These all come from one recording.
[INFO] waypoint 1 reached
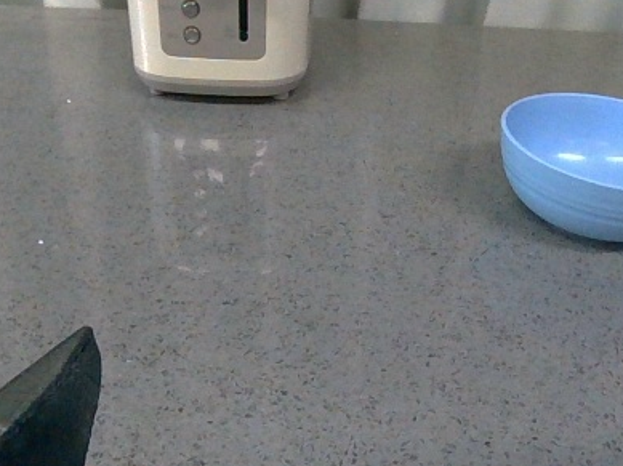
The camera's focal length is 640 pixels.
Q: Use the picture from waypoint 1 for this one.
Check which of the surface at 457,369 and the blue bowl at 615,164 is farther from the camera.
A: The blue bowl at 615,164
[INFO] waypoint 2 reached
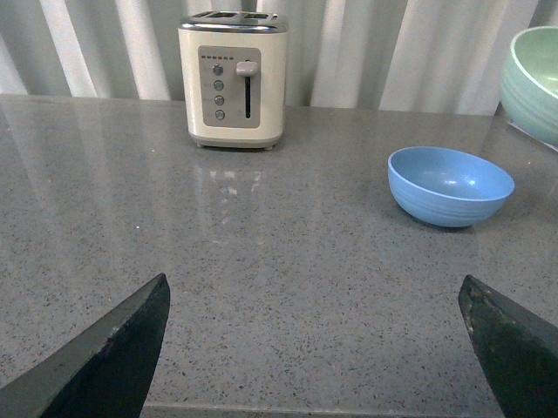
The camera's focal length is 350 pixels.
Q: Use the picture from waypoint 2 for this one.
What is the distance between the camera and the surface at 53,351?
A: About 246 millimeters
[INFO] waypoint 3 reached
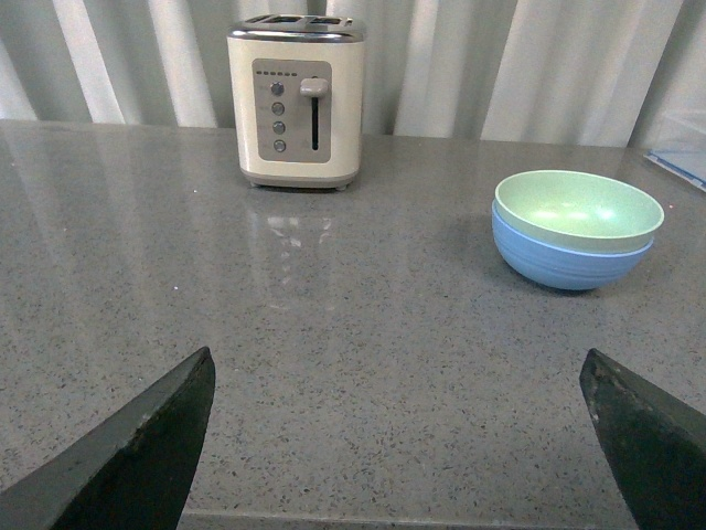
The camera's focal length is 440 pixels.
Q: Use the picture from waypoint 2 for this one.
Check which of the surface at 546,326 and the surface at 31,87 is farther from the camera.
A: The surface at 31,87
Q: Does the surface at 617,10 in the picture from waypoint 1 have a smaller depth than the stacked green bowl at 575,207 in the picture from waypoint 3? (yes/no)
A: No
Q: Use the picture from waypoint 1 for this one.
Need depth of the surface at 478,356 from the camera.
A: About 311 millimeters
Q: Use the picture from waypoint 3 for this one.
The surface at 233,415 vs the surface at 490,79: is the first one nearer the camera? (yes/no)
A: Yes
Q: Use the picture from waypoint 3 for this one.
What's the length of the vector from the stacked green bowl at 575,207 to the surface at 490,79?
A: About 395 millimeters
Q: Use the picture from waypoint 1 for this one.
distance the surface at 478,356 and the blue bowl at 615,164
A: About 212 millimeters
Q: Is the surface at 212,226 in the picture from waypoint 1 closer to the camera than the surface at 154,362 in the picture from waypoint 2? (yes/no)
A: No
